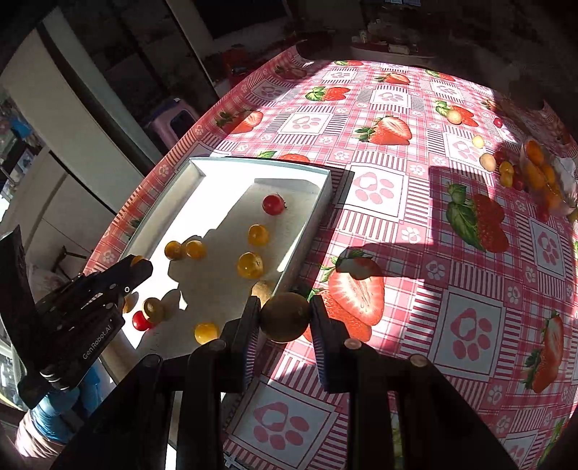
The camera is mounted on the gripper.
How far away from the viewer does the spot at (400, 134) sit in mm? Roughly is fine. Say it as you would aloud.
Two hundred forty-six millimetres
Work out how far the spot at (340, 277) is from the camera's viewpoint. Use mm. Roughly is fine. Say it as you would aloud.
One hundred eighty-two millimetres
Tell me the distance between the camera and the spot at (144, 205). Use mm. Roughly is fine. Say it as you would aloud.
Two hundred seventy-one millimetres
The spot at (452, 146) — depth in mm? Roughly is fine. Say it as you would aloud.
Two hundred fourteen millimetres
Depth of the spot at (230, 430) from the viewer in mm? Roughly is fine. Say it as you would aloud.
One hundred thirty-eight millimetres
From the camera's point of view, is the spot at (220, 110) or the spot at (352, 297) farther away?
The spot at (220, 110)
